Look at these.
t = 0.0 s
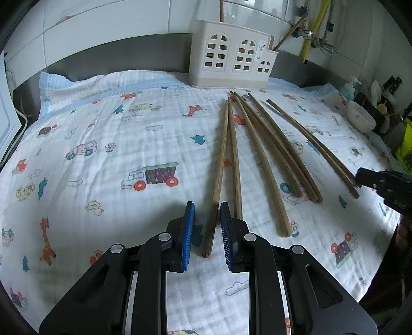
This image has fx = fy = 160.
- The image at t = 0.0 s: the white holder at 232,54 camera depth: 25 centimeters
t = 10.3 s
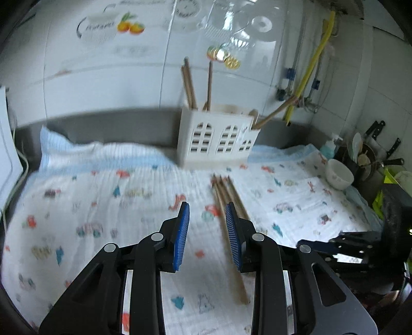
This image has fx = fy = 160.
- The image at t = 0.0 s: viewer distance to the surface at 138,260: 6 centimeters
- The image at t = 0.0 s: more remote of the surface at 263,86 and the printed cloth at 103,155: The surface at 263,86
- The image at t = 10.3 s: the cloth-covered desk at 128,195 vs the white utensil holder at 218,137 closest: The cloth-covered desk
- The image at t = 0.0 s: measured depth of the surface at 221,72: 28 centimeters
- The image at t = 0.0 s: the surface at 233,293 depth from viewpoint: 8 centimeters
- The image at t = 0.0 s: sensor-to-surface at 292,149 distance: 19 centimeters
